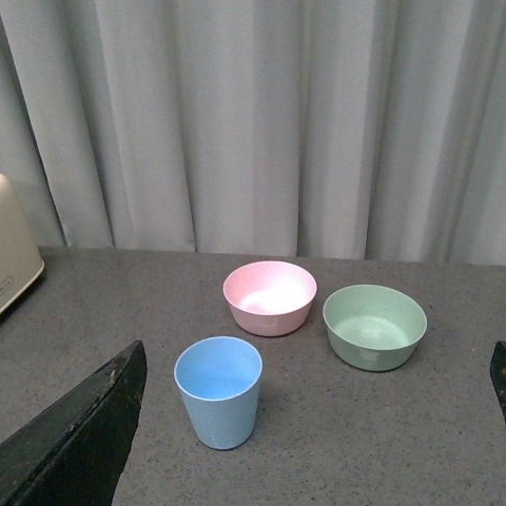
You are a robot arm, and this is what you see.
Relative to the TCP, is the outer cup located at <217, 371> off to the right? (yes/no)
No
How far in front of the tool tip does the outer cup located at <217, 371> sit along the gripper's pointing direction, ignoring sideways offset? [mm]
Still 224 millimetres.
